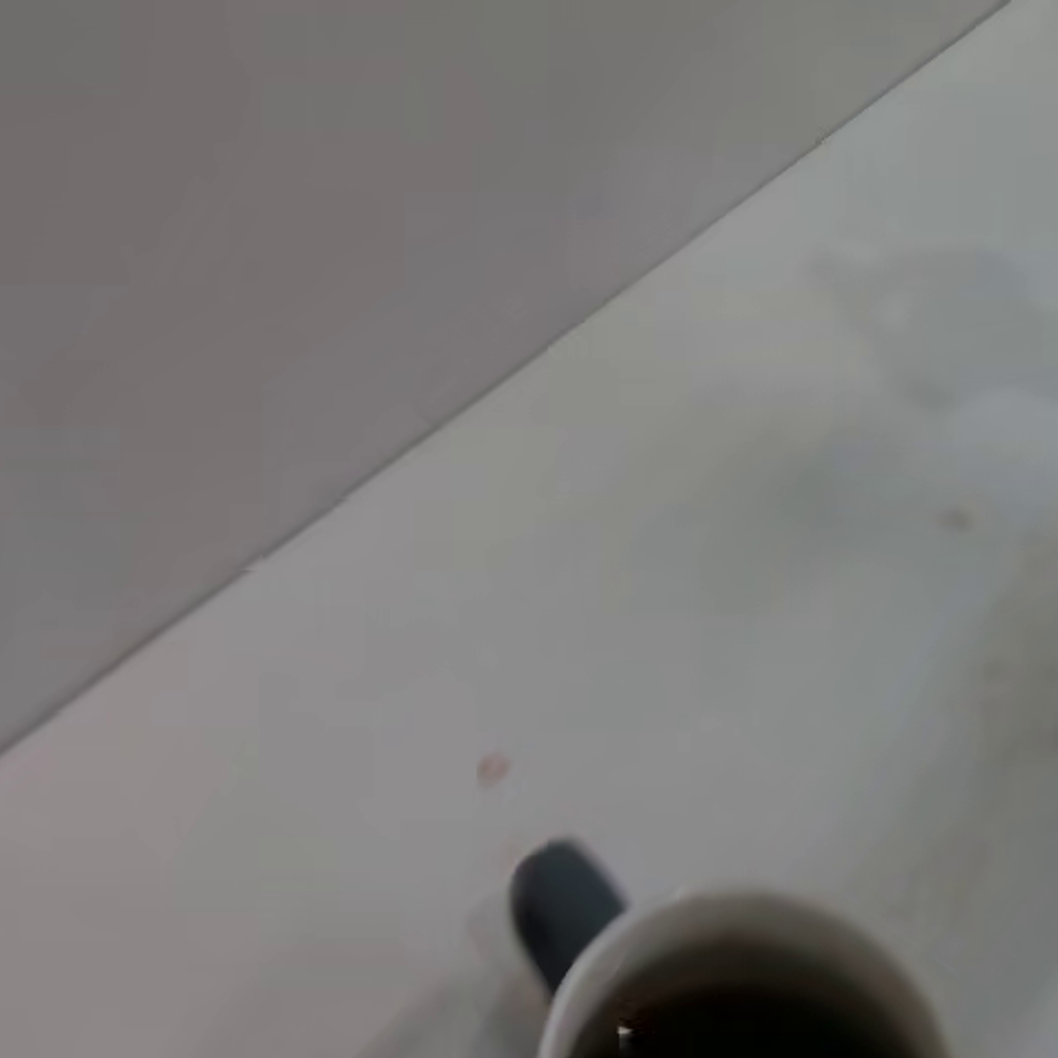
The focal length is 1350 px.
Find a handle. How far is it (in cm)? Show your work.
Location: (560, 903)
Edges: (521, 947), (594, 860)
Apparent size = √((594 - 521)² + (947 - 860)²) = 114 px
Actual size ≈ 2.9 cm
Depth = focal length × actual size / apparent size = 1350 × 2.9 / 114 = 34.3 cm
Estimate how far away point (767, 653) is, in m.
0.43
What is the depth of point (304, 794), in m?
0.40
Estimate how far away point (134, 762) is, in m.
0.41
